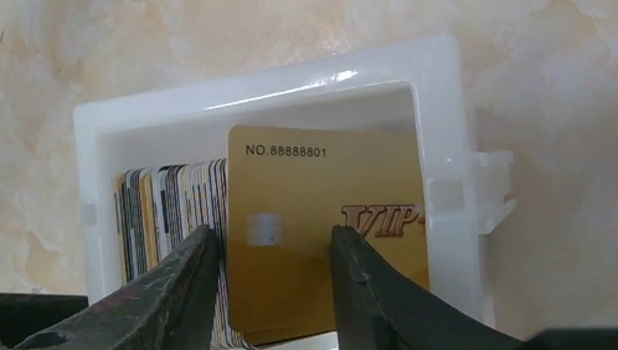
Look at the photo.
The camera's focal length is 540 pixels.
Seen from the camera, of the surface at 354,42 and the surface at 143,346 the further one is the surface at 354,42.
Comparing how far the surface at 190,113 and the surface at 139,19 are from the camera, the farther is the surface at 139,19.
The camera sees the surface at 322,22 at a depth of 21.3 cm.
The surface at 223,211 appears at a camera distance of 14.7 cm.
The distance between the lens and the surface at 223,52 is 23.4 cm.
